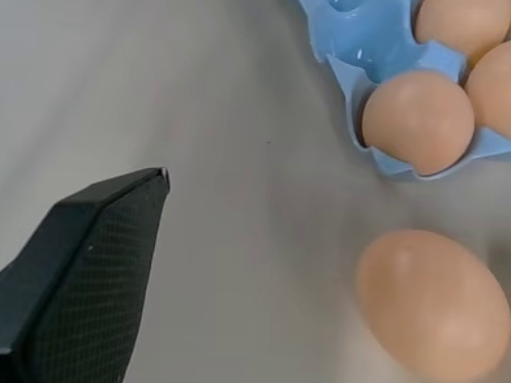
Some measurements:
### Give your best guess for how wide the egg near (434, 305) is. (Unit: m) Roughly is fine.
The egg near (434, 305) is roughly 0.05 m across.

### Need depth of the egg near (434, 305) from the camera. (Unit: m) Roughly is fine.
Measured from the camera, the egg near (434, 305) is 0.14 m away.

